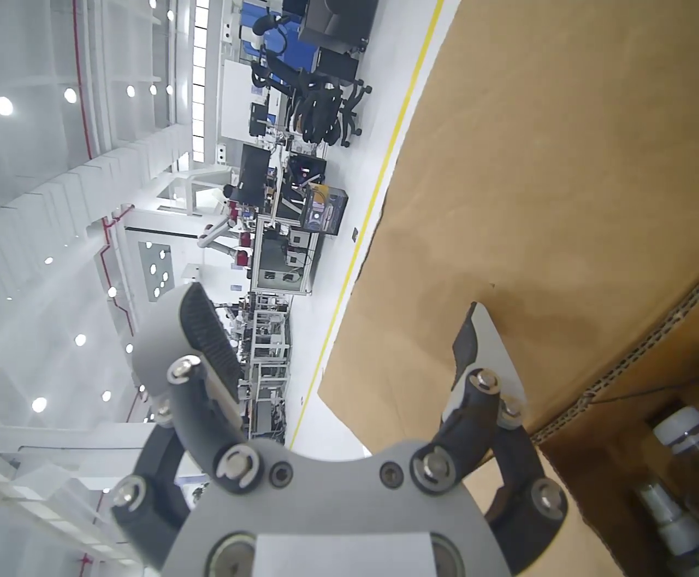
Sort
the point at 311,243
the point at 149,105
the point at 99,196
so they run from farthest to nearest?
the point at 149,105 > the point at 99,196 > the point at 311,243

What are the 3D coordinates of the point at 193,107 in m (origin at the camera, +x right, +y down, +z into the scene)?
(-3.443, -4.233, 5.780)

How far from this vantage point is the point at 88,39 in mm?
3651

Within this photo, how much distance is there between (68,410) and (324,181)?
20.850ft

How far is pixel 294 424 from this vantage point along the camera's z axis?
13.565 feet

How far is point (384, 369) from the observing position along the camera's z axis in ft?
0.551

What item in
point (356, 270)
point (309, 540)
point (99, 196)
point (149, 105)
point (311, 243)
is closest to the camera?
point (309, 540)

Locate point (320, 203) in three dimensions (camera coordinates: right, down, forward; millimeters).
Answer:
(-212, -882, 2640)

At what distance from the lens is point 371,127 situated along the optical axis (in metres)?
2.222

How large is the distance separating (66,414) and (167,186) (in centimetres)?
527.4

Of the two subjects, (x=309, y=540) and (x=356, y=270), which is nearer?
(x=309, y=540)

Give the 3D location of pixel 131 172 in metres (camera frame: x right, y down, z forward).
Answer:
(-4.218, -2.365, 5.000)

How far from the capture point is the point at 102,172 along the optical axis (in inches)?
170.04

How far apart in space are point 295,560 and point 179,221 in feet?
24.130

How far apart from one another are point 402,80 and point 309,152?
2188 millimetres

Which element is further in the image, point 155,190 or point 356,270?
point 155,190

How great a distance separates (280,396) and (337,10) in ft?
18.597

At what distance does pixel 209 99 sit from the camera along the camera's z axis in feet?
18.440

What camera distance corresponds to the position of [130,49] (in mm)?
4559

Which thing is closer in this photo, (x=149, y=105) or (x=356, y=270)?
(x=356, y=270)

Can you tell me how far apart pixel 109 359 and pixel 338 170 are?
21.575 ft

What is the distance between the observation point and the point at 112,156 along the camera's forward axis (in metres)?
4.566

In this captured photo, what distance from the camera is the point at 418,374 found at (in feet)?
0.486
